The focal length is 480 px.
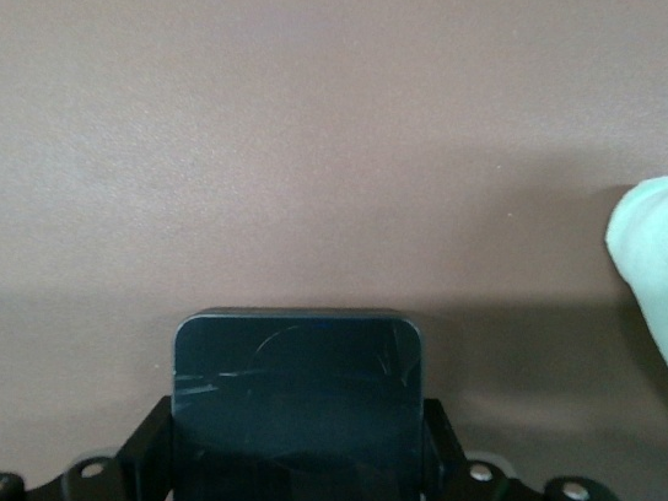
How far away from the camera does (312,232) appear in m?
0.158

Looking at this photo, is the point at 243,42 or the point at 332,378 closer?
the point at 332,378

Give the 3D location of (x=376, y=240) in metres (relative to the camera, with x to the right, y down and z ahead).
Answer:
(0.014, -0.003, 0.158)

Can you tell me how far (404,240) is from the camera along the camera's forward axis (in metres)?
0.158

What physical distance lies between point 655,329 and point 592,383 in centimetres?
3.2

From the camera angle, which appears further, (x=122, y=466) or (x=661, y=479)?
(x=661, y=479)

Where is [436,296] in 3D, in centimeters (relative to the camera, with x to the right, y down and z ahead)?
(3.4, 1.5, 15.8)

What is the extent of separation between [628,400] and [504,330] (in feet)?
0.157

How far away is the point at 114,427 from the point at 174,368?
0.138 ft

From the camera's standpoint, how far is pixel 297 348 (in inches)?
5.44

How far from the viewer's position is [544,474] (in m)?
0.158

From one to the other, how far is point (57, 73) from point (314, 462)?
0.151 meters

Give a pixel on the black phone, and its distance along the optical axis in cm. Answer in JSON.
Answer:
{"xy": [296, 391], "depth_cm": 13.8}

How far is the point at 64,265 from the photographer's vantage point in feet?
0.519

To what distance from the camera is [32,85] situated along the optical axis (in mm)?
158

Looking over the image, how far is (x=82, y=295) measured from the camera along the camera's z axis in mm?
158

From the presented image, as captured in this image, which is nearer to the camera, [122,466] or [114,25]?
[122,466]

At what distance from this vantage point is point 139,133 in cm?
15.8
